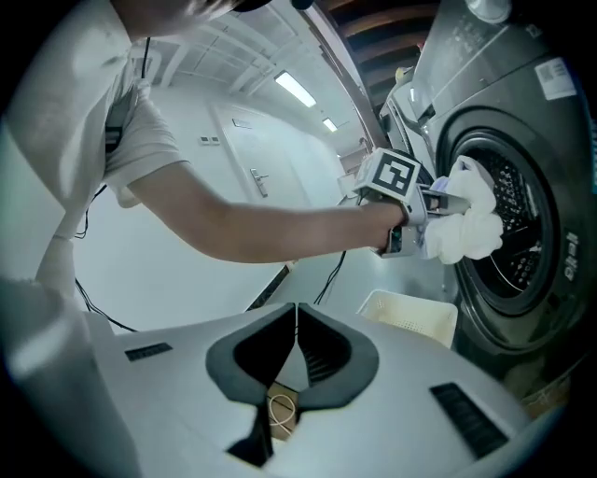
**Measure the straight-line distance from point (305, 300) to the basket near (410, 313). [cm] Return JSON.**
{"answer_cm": 70.2}

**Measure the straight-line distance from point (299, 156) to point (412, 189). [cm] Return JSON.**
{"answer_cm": 274.0}

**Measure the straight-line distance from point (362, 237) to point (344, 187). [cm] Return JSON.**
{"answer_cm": 466.7}

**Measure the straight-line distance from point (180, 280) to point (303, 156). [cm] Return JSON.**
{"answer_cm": 282.2}

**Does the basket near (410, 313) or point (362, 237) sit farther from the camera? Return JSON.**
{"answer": "basket near (410, 313)"}

